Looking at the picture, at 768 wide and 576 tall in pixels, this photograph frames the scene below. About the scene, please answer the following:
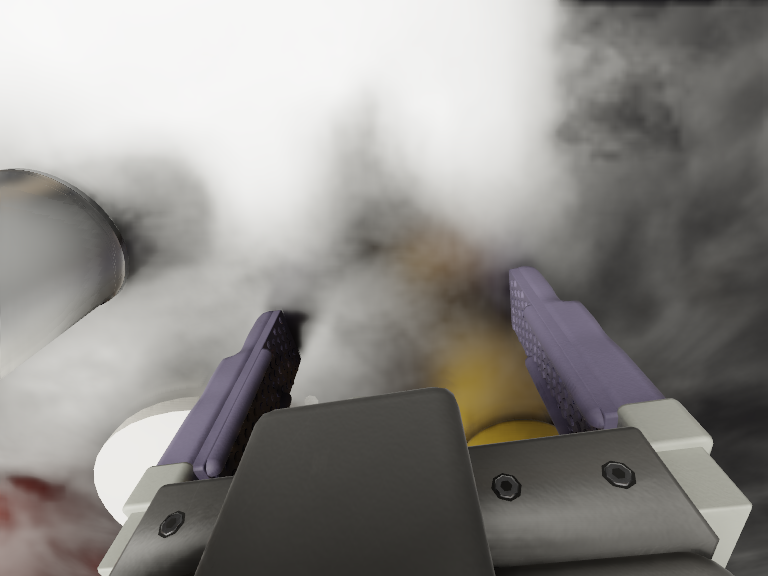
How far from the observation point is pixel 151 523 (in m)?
0.069

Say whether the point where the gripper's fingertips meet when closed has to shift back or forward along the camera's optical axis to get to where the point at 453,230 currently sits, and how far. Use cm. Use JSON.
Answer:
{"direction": "back", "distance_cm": 1.8}

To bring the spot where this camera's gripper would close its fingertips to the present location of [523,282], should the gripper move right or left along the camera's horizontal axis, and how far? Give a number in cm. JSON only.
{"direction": "right", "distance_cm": 4.5}

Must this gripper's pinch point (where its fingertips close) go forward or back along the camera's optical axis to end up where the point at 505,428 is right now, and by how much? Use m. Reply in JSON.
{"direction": "forward", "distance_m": 0.023}

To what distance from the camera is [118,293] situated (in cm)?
15.5

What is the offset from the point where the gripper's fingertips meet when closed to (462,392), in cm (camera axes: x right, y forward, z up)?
(3.3, 2.2, -3.9)

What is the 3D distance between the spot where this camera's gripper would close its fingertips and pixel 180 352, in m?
0.102

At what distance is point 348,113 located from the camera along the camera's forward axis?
12.0cm

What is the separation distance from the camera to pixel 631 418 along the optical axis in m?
0.076

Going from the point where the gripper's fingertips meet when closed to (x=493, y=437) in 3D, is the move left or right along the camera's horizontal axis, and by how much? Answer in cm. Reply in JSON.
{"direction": "right", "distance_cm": 4.8}

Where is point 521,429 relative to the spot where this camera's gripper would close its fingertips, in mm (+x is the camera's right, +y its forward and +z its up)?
(61, 20, -56)

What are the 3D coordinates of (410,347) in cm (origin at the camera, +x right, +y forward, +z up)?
(1.2, 16.6, -2.7)

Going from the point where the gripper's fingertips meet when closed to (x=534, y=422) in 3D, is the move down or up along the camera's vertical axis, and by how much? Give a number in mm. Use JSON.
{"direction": "down", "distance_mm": 54}

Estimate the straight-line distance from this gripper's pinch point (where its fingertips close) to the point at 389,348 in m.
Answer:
0.018

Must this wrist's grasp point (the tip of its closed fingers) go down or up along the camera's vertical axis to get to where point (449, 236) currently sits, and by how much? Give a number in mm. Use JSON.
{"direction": "up", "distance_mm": 32}

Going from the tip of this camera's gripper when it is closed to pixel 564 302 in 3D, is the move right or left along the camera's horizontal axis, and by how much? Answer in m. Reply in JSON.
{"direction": "right", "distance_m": 0.052}

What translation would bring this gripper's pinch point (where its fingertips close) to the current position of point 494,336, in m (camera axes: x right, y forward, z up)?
(0.043, 0.005, -0.009)

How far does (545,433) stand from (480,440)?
1.22 inches
